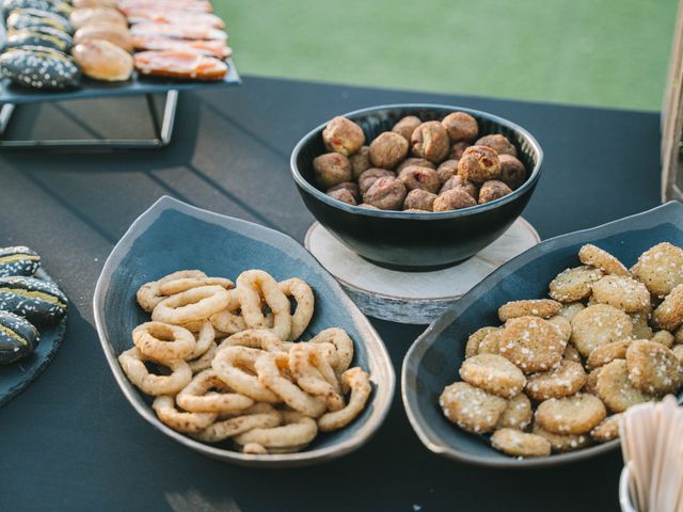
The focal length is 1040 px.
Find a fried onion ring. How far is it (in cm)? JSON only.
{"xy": [241, 424], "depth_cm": 76.5}
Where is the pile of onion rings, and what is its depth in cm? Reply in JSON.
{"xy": [242, 362], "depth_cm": 81.2}
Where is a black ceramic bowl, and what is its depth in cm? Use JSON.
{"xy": [413, 226], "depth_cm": 87.9}
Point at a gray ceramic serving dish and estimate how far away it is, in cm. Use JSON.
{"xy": [231, 257], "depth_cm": 96.7}
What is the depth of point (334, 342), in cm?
84.0
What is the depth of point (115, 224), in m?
1.104
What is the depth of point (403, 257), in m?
0.918
